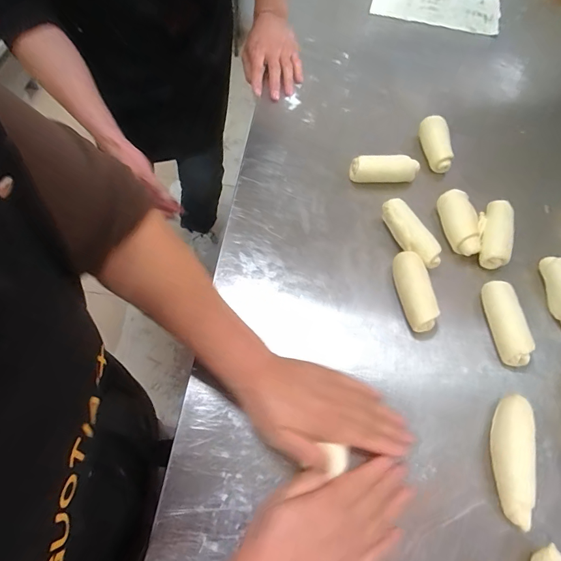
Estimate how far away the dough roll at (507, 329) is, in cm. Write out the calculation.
Opposite edges: (493, 280), (522, 366)
Physical size ~ 10.0 cm
Size in the image = sqrt((522 - 493)**2 + (366 - 280)**2) = 91 px
Focal length ~ 390 px
Depth = focal length * physical size / size in the image = 390 * 10.0 / 91 = 42.9 cm
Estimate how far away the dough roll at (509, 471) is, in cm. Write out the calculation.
Opposite edges: (515, 393), (515, 525)
Physical size ~ 12.2 cm
Size in the image = 525 - 393 = 132 px
Depth = focal length * physical size / size in the image = 390 * 12.2 / 132 = 36.0 cm
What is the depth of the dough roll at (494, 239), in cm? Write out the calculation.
Opposite edges: (501, 199), (494, 270)
Physical size ~ 8.9 cm
Size in the image = sqrt((501 - 494)**2 + (270 - 199)**2) = 71 px
Depth = focal length * physical size / size in the image = 390 * 8.9 / 71 = 48.9 cm
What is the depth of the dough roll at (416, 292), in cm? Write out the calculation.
Opposite edges: (402, 251), (427, 332)
Physical size ~ 9.7 cm
Size in the image = sqrt((427 - 402)**2 + (332 - 251)**2) = 85 px
Depth = focal length * physical size / size in the image = 390 * 9.7 / 85 = 44.5 cm
